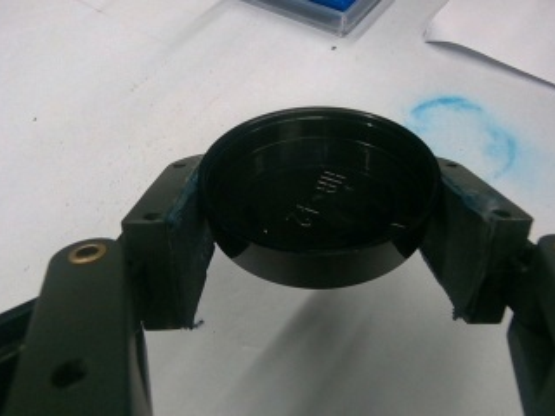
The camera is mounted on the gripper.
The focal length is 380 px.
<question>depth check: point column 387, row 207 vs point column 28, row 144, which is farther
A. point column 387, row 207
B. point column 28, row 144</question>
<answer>B</answer>
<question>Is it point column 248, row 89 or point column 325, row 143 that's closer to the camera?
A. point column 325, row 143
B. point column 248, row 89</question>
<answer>A</answer>
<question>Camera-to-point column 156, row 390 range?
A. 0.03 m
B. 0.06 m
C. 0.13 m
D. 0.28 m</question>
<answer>C</answer>
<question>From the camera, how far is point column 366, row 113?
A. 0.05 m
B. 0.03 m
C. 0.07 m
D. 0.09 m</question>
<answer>D</answer>
